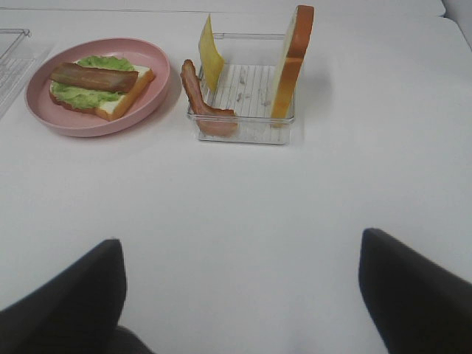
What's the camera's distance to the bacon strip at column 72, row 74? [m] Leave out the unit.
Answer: 0.542
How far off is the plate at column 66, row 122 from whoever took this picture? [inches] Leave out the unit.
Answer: 20.2
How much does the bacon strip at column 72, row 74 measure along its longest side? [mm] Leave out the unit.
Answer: 124
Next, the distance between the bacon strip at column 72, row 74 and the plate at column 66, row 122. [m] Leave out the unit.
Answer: 0.079
